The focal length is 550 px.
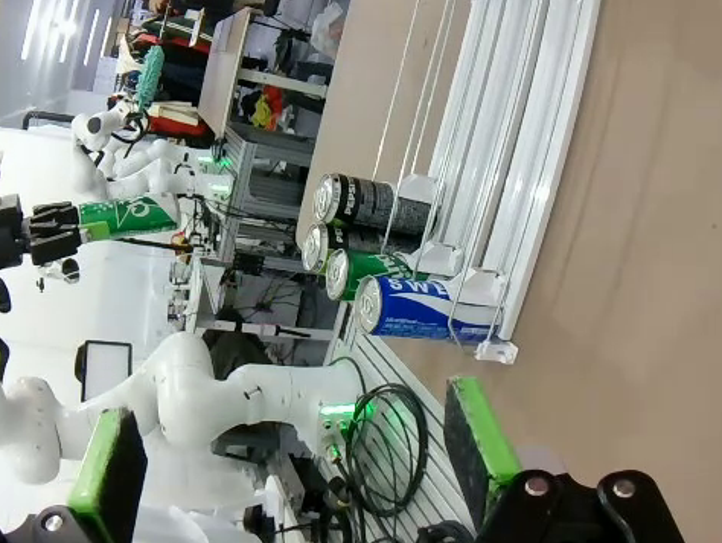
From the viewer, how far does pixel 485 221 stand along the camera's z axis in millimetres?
558

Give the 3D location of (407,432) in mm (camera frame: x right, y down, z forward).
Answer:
(81, 274, 917)

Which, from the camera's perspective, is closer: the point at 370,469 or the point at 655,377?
the point at 655,377

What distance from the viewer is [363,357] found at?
3.639ft

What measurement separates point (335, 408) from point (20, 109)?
180.08 inches

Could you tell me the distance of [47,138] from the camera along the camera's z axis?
356.7 centimetres

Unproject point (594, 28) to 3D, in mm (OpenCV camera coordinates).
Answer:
(216, -218, 441)

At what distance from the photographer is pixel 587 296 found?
43.5 cm

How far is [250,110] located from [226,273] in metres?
1.555

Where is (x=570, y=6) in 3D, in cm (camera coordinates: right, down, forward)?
(20.5, -25.1, 46.6)

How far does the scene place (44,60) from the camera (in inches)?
171.15

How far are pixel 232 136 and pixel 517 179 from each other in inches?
96.07

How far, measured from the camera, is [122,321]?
359.9cm

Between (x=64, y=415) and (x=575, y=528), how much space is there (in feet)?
3.032

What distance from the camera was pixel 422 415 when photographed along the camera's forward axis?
0.889m

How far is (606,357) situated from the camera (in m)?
0.408

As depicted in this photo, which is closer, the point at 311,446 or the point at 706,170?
the point at 706,170

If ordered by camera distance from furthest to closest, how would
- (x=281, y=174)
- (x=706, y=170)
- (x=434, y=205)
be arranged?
(x=281, y=174) > (x=434, y=205) > (x=706, y=170)

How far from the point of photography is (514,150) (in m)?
0.536

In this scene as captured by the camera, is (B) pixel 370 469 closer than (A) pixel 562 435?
No

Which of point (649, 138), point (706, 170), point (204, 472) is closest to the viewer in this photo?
point (706, 170)

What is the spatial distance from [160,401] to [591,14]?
2.858ft

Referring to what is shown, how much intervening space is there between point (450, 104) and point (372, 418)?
615 mm
